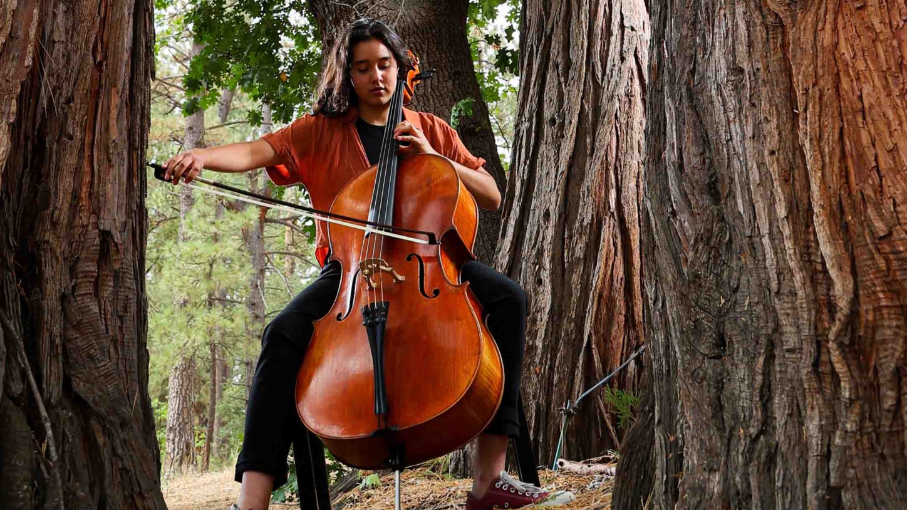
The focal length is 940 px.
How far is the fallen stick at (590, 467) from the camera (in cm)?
380.9
